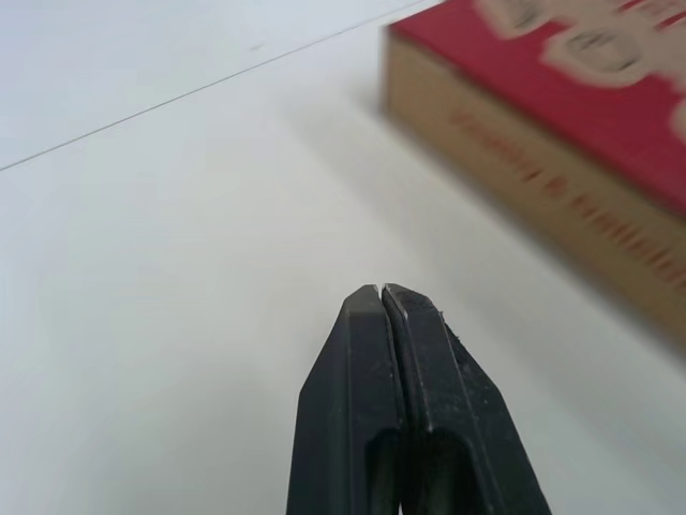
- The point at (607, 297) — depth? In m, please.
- 0.148 m, roughly.
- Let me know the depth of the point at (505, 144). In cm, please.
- The depth is 15.1 cm.
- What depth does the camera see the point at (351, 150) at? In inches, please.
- Depth: 7.4 in.
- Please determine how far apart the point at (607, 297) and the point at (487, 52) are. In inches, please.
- Straight line: 3.9 in.
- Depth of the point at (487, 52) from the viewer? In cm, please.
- The depth is 15.4 cm.
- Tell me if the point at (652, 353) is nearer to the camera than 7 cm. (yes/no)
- No
